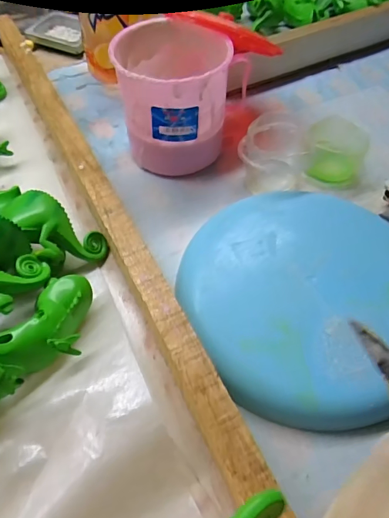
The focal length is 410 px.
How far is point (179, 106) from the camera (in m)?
0.320
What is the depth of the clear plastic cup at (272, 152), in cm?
36.4
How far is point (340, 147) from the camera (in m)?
0.356
